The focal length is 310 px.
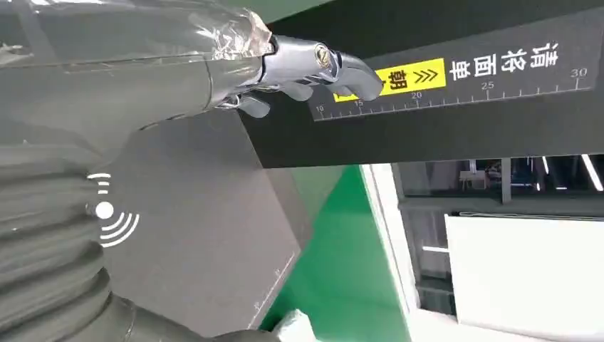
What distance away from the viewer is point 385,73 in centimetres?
23.9
